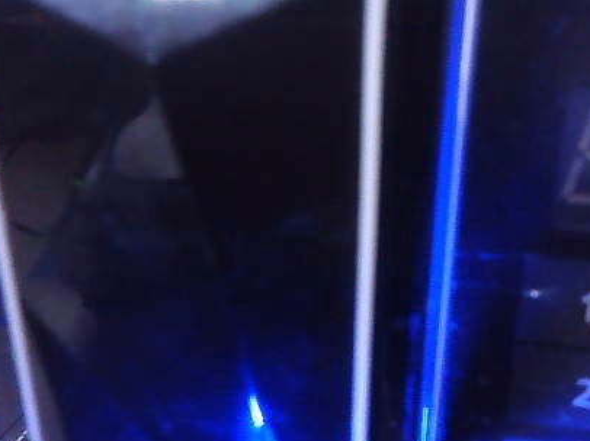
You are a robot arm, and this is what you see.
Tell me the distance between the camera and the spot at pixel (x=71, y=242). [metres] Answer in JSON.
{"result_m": 0.061}
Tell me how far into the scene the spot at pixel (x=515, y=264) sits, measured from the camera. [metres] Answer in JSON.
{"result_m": 0.089}
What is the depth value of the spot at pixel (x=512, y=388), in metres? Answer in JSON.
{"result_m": 0.096}
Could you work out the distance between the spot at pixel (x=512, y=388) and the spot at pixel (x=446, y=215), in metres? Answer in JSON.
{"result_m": 0.029}
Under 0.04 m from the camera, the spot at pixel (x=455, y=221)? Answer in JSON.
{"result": false}
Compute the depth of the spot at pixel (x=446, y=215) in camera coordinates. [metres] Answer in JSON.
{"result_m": 0.088}
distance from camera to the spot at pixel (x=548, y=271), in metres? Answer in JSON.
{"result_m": 0.089}
